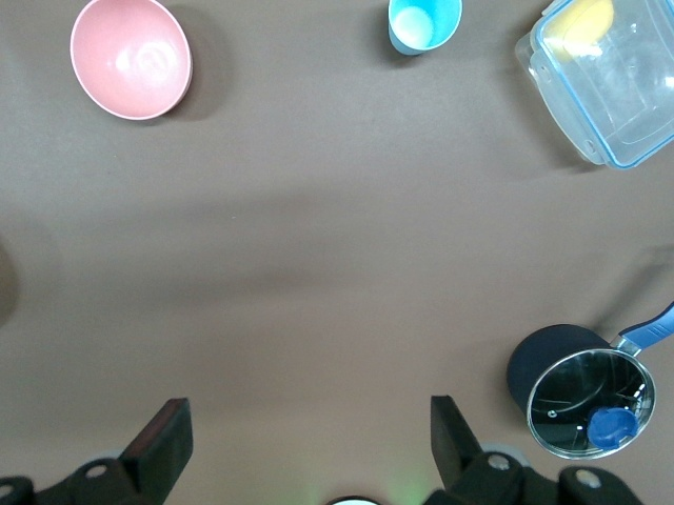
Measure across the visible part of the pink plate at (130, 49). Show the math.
Actual span ≈ 13.5 cm
Edge pixels: (72, 59), (191, 59)
Apparent span = 191 - 72 = 119 px
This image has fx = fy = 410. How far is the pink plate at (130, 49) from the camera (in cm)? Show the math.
Distance from the camera = focal length * actual span / apparent span = 410 * 13.5 / 119 = 46.5 cm
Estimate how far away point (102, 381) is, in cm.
63.0
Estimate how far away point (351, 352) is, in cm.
61.5
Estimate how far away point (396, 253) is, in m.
0.577
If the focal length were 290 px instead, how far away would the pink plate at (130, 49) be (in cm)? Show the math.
Distance from the camera = focal length * actual span / apparent span = 290 * 13.5 / 119 = 32.9 cm
